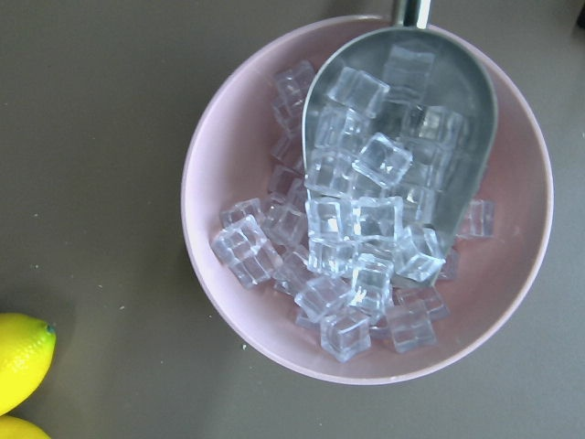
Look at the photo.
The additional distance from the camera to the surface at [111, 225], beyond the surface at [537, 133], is 10.1 centimetres.
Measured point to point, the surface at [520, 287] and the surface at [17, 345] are 31.8 centimetres apart.
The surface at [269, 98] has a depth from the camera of 26.8 centimetres.
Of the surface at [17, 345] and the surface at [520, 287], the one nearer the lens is the surface at [520, 287].
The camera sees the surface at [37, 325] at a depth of 29.9 centimetres.
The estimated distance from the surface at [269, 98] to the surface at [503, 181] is 15.4 centimetres.
